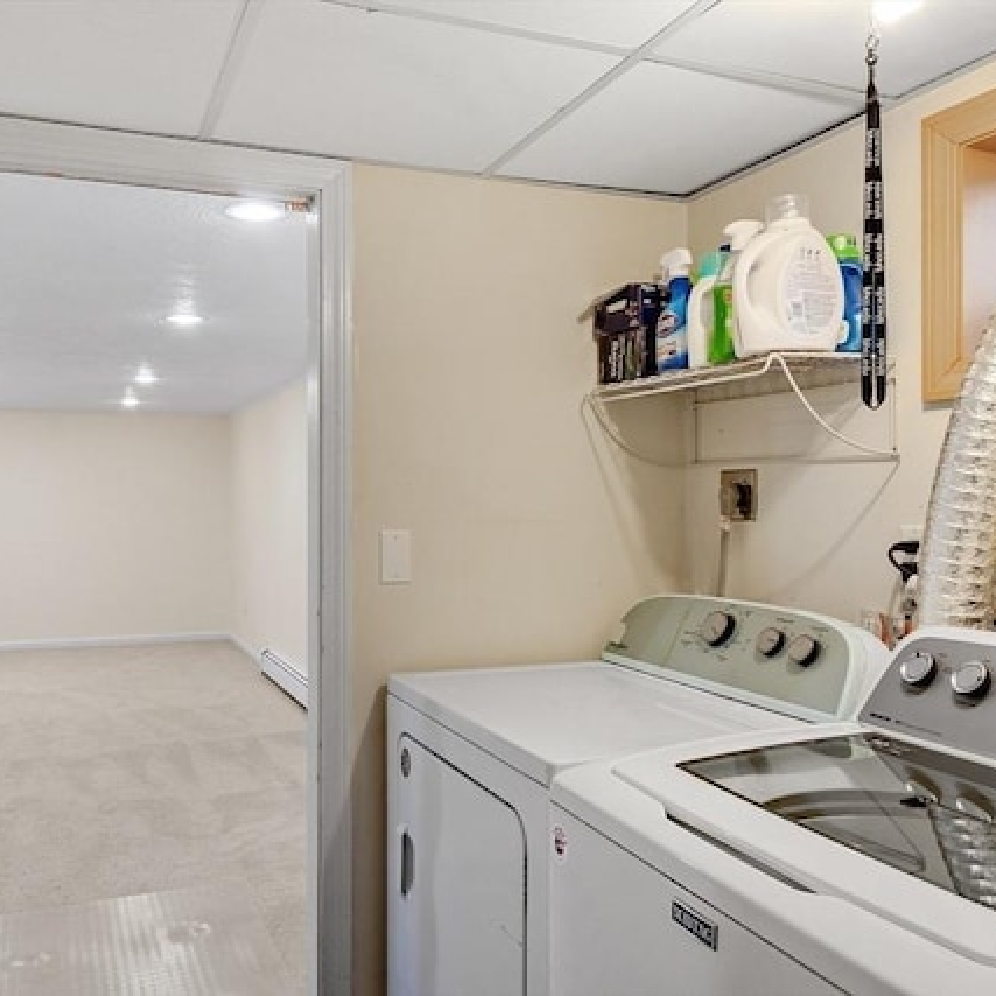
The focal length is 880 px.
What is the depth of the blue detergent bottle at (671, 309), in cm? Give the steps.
Endpoints: (678, 247), (670, 371)
True span ≈ 26.6 cm
Span in pixels = √((678 - 670)² + (371 - 247)²) = 124 px
Depth = focal length × true span / span in pixels = 880 × 26.6 / 124 = 188.8 cm
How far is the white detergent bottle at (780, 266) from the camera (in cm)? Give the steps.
Endpoints: (787, 194), (787, 352)
True span ≈ 29.0 cm
Span in pixels = 352 - 194 = 158 px
Depth = focal length × true span / span in pixels = 880 × 29.0 / 158 = 161.5 cm
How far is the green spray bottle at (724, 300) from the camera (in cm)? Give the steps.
Endpoints: (745, 219), (715, 364)
True span ≈ 29.0 cm
Span in pixels = √((745 - 715)² + (364 - 219)²) = 148 px
Depth = focal length × true span / span in pixels = 880 × 29.0 / 148 = 172.4 cm
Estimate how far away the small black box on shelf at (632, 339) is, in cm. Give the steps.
Endpoints: (627, 283), (627, 380)
True span ≈ 22.6 cm
Span in pixels = 380 - 283 = 97 px
Depth = focal length × true span / span in pixels = 880 × 22.6 / 97 = 205.0 cm
